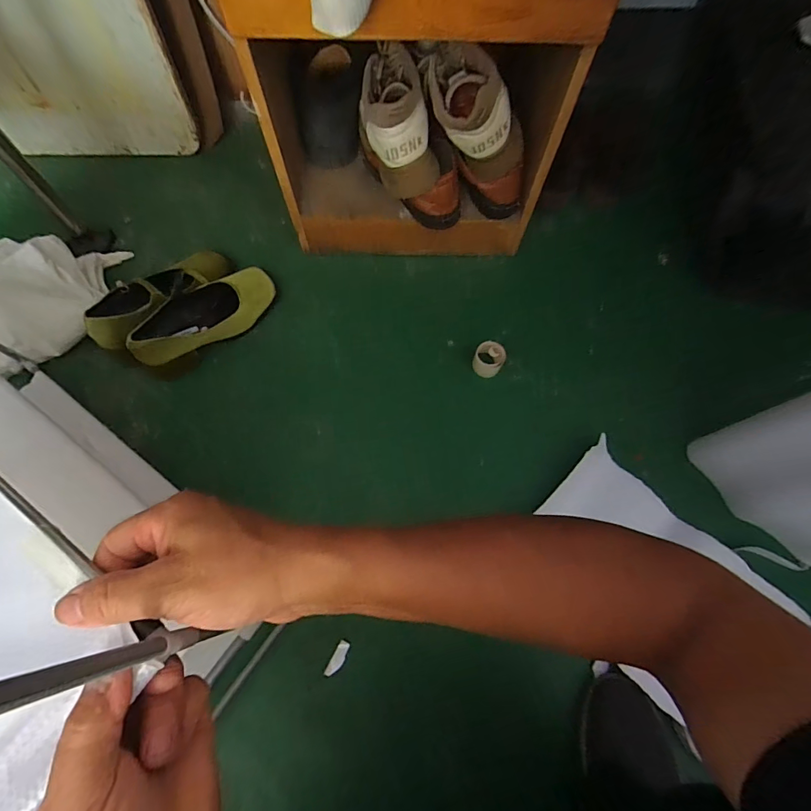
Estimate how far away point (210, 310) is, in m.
0.630
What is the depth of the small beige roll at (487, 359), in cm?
67.7
